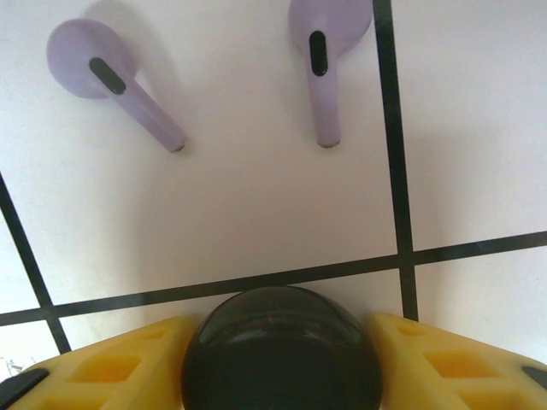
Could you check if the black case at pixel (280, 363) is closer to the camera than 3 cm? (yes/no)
no
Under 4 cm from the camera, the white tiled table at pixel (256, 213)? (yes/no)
no
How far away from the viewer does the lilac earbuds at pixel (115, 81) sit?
around 6.8 cm
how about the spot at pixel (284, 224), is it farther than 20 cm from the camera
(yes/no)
no
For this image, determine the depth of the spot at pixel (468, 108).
around 7.6 cm
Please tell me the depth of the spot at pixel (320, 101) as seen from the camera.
around 7.1 cm
